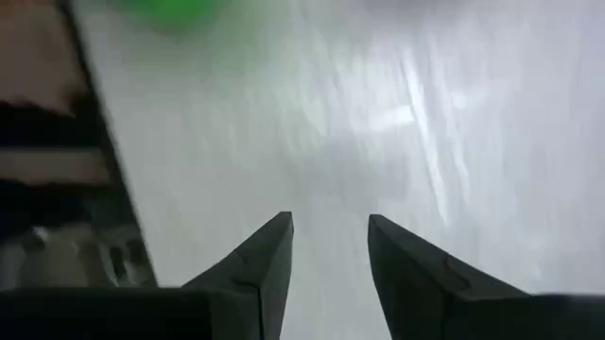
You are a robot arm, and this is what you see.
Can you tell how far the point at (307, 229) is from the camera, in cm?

About 27.7 centimeters

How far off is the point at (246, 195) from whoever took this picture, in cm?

About 28.3 centimeters

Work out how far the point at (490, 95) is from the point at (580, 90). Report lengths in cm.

About 6.6 centimeters

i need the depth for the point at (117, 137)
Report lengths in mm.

About 298 millimeters

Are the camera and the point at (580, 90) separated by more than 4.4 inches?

Yes

